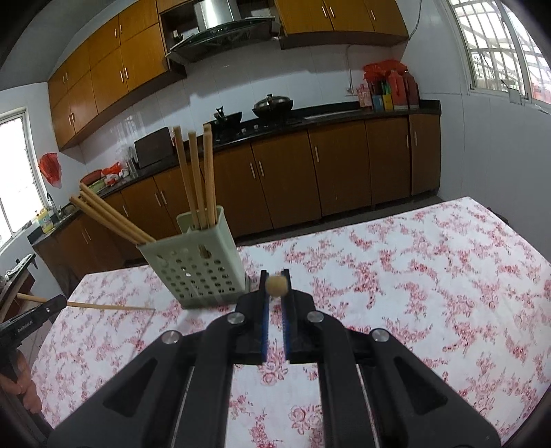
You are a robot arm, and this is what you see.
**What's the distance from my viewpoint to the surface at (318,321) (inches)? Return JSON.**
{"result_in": 3.0}

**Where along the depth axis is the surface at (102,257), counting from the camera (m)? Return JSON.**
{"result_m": 1.385}

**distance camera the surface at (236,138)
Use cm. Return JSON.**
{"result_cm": 133.1}

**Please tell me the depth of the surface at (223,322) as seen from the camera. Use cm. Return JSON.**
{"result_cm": 7.6}

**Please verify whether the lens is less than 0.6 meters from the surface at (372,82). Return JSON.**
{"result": false}

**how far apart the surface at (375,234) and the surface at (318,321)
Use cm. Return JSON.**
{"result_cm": 36.0}

